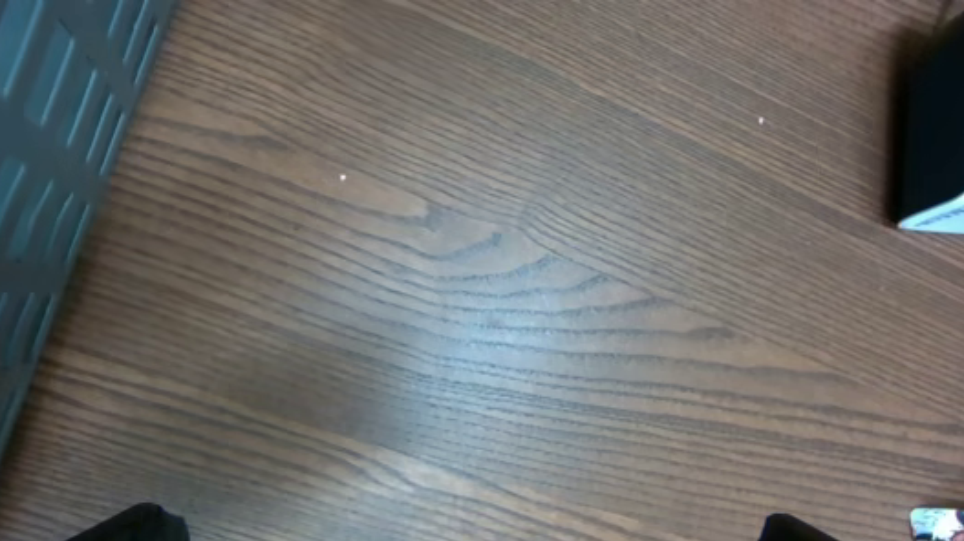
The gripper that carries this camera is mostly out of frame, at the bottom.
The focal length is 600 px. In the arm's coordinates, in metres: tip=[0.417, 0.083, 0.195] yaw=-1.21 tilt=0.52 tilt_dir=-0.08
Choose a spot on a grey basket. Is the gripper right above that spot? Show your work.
Grey basket: pixel (13, 75)
Where the gripper would land: (364, 402)
Gap right in the image ≈ -0.092 m
Gap up in the image ≈ 0.093 m
Image right, in the arm's axes = (cos(yaw), sin(yaw)) = (cos(-1.21), sin(-1.21)) = (0.353, -0.936)
Image up, in the arm's axes = (-sin(yaw), cos(yaw)) = (0.936, 0.353)
Move = gap right · image right + gap up · image up = -0.092 · (0.353, -0.936) + 0.093 · (0.936, 0.353) = (0.055, 0.119) m
Target = tip + move = (0.417, 0.083) + (0.055, 0.119) = (0.472, 0.202) m
Distance to move = √(0.055² + 0.119²) = 0.131 m
Lined up (within 0.02 m)? 0.131 ≥ 0.02, so no
